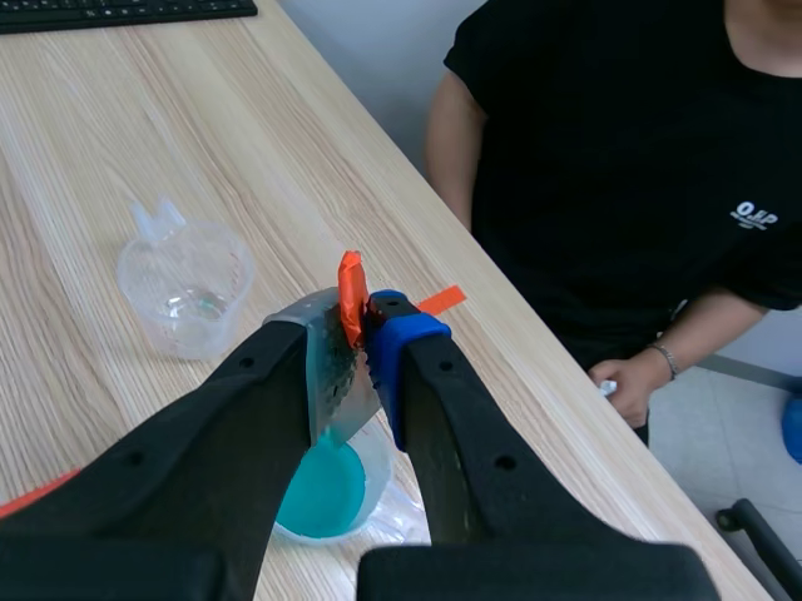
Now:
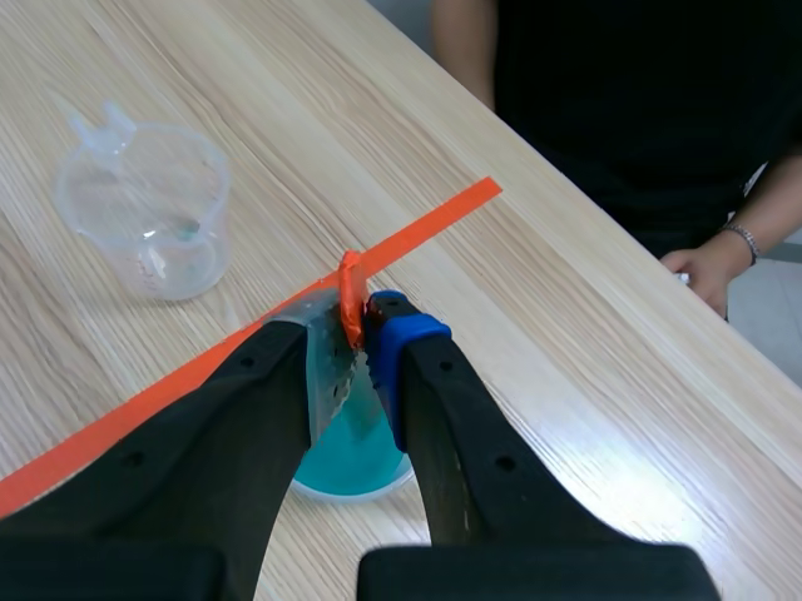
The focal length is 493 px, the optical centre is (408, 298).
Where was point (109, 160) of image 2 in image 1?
[158, 243]
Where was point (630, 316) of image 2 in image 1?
[556, 417]
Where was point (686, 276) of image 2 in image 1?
[614, 383]
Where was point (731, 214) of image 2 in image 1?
[659, 334]
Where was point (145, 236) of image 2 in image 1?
[170, 301]
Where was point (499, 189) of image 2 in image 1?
[463, 297]
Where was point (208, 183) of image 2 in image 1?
[231, 269]
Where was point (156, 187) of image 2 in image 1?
[186, 264]
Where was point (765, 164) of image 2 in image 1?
[687, 297]
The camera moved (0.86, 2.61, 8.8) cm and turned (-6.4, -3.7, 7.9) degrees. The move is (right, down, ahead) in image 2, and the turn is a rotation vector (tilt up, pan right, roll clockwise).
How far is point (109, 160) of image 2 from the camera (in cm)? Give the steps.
In image 1: (158, 243)
Lens distortion: small
Corrected for the turn = (158, 243) rotated by (6.4, 3.7, -7.9) degrees = (185, 222)
Shift in x = 185 - 109 = 76 px
Pixels from centre = 185 - 408 = -223 px
Depth = (focal length × move right - pixels from centre × move ahead) / shift = (493 × 0.86 - (-223) × 8.8) / 76 = (423.98 - (-1962.4)) / 76 = 2386.38 / 76 = 31.4 cm
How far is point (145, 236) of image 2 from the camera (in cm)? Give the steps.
In image 1: (170, 301)
Lens distortion: small
Corrected for the turn = (170, 301) rotated by (6.4, 3.7, -7.9) degrees = (206, 276)
Shift in x = 206 - 145 = 61 px
Pixels from centre = 206 - 408 = -202 px
Depth = (focal length × move right - pixels from centre × move ahead) / shift = (493 × 0.86 - (-202) × 8.8) / 61 = (423.98 - (-1777.6)) / 61 = 2201.58 / 61 = 36.1 cm
